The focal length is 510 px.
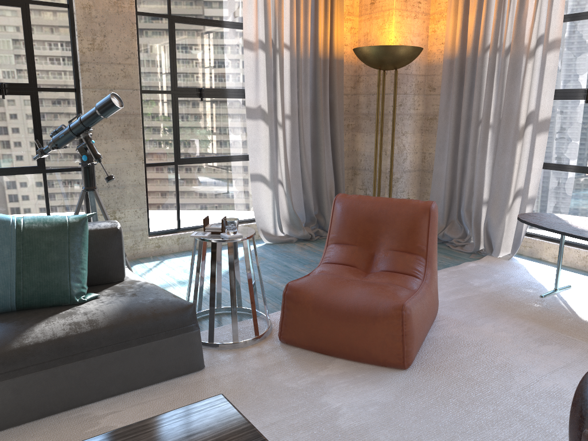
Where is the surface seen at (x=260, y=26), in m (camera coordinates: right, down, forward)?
(-0.30, -1.77, 4.64)

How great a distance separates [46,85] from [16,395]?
2.63 metres

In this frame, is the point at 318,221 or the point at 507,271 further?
the point at 318,221

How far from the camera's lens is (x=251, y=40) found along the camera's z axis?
15.0 feet

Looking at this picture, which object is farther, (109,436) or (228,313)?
(228,313)

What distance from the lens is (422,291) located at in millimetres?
2897

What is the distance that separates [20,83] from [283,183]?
2.33 metres

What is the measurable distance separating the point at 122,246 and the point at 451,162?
3.34 meters

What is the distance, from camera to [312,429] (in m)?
2.12

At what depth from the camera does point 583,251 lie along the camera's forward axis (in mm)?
4244

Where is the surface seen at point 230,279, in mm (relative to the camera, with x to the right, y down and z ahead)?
(-350, 325, 2810)

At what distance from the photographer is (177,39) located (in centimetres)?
441

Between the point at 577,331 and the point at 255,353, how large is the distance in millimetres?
1933

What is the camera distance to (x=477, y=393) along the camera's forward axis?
241 cm

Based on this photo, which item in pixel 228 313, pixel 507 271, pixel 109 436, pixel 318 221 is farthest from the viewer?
pixel 318 221

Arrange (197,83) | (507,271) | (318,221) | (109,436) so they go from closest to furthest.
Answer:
(109,436) → (507,271) → (197,83) → (318,221)

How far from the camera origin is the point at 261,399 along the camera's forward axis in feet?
7.67

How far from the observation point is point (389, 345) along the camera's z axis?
2.60m

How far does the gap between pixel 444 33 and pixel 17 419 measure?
4.84 metres

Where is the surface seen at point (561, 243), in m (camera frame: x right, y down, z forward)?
(1.91, 0.16, 3.64)

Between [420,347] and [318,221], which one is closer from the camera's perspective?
[420,347]

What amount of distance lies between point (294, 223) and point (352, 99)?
1573 mm

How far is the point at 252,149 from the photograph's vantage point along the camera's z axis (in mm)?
4821
